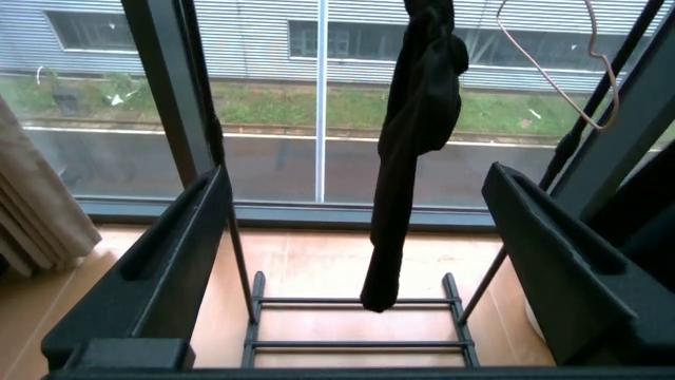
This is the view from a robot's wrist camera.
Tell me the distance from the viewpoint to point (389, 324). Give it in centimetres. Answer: 126.9
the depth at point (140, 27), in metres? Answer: 0.929
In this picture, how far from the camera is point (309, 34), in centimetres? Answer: 111.1
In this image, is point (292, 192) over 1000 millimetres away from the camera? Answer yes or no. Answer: Yes
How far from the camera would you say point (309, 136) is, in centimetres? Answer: 137.9
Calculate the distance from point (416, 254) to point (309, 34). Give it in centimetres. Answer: 98.0
